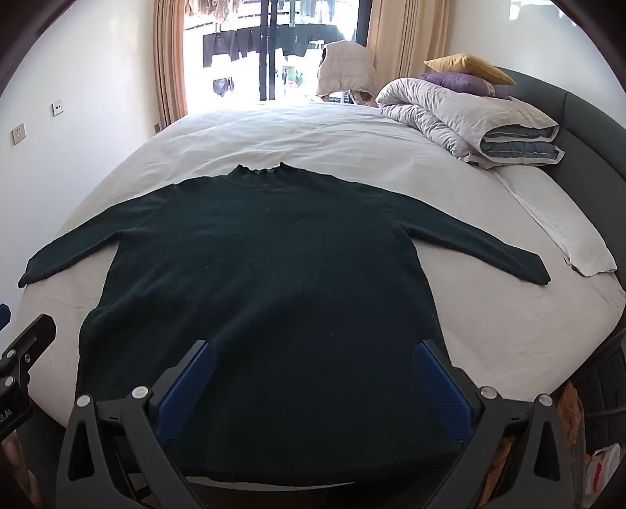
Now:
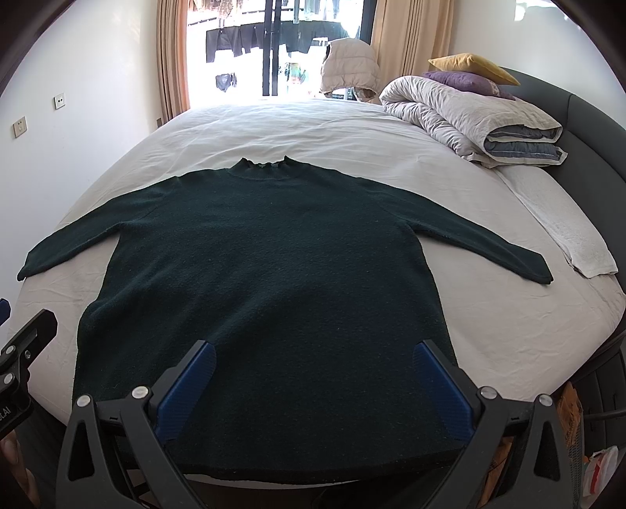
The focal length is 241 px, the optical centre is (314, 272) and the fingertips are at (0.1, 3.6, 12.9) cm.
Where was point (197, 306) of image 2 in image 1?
[195, 314]
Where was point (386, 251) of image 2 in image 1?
[380, 256]
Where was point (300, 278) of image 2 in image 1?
[295, 284]
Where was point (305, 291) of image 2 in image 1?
[300, 298]
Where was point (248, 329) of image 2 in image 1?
[245, 336]
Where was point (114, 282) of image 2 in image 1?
[114, 289]
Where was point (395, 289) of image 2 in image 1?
[389, 294]
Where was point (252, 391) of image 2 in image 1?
[249, 396]
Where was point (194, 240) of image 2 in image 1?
[191, 248]
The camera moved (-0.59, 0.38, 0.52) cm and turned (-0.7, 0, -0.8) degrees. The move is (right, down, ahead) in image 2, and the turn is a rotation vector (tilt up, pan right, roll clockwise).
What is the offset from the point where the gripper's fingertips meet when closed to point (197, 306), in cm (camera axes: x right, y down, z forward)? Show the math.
Same point in image 1: (195, 314)
Lens distortion: too large to triangulate
Depth by eye: about 21.6 cm
Right of the camera: about -11.5 cm
Down from the camera: about 3.4 cm
From the fingertips = (right, down, depth) - fingertips = (-11.5, 3.4, 21.6) - (0.1, 3.6, 12.9) = (-11.6, -0.2, 8.7) cm
Is that point where the fingertips would close? no
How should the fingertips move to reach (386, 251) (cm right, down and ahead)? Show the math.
Same point in image 1: (380, 256)
Lens distortion: small
Without the rotation = (380, 256) rotated by (0.7, 0, 0.8) degrees = (380, 254)
Parallax in x = 380 - 386 = -6 px, too small to triangulate
Depth by eye: about 31.5 cm
Right of the camera: about 9.8 cm
Down from the camera: about -2.7 cm
From the fingertips = (right, down, depth) - fingertips = (9.8, -2.7, 31.5) - (0.1, 3.6, 12.9) = (9.7, -6.3, 18.6) cm
Is that point where the fingertips would close? no
